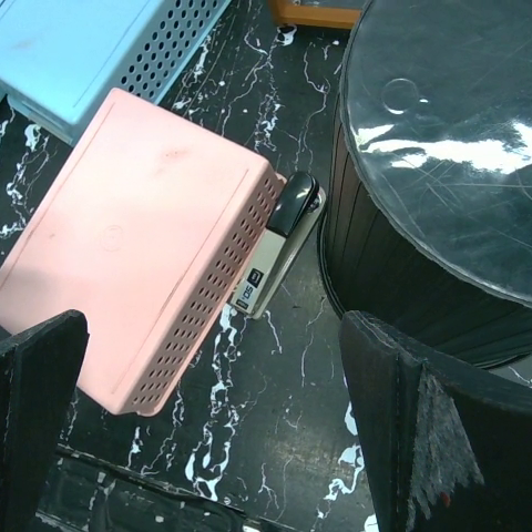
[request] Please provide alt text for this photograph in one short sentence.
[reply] A stapler lies between a pink perforated basket and a large round dark container on a black marbled surface, with a blue basket nearby.
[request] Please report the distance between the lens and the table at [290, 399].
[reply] 426mm
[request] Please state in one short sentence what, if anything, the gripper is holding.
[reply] The gripper does not appear to be holding anything.
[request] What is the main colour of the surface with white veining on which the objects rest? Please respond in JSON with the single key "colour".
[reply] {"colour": "black"}
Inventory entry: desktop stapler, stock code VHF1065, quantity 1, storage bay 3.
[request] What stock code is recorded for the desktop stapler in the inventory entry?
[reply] VHF1065
